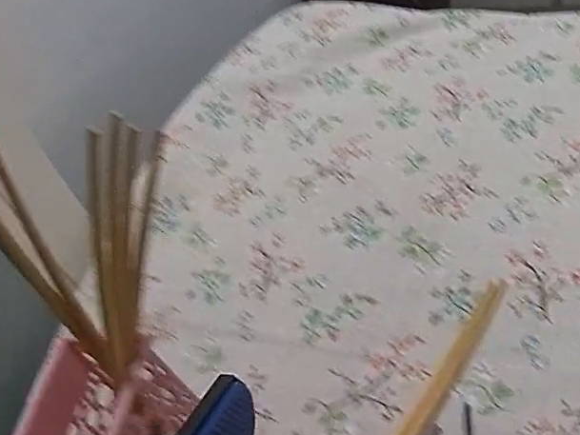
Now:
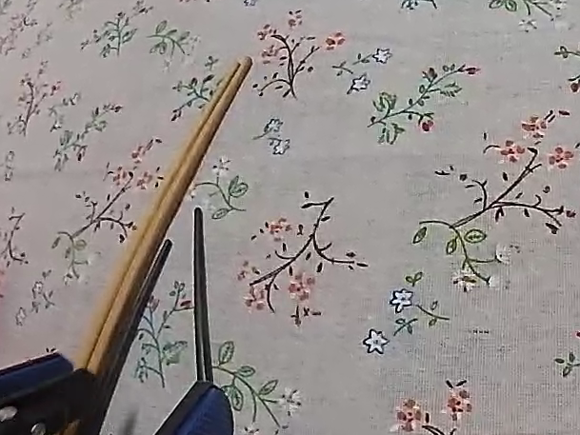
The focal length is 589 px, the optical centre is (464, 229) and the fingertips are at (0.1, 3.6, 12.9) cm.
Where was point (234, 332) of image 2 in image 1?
out of view
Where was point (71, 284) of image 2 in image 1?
out of view
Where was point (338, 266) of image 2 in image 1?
out of view
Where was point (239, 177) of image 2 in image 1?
[503, 382]
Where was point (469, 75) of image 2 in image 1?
out of view
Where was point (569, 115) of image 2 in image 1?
out of view
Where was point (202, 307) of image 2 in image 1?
out of view
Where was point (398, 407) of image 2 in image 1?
out of view
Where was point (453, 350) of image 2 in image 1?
out of view
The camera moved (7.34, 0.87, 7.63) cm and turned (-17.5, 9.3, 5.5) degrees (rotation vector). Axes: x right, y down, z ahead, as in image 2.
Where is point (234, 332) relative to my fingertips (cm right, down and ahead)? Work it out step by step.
Same point in image 1: out of view, so can't triangulate
Depth: about 21.7 cm
Right of the camera: about -9.1 cm
Down from the camera: about 4.1 cm
From the fingertips = (right, down, depth) - fingertips = (-9.1, 4.1, 21.7) - (0.1, 3.6, 12.9) = (-9.2, 0.5, 8.8) cm
Between the fingers? no
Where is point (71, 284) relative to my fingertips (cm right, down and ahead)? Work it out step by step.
Same point in image 1: out of view, so can't triangulate
Depth: about 23.9 cm
Right of the camera: about -19.1 cm
Down from the camera: about 2.7 cm
From the fingertips = (right, down, depth) - fingertips = (-19.1, 2.7, 23.9) - (0.1, 3.6, 12.9) = (-19.2, -0.9, 11.0) cm
Between the fingers? no
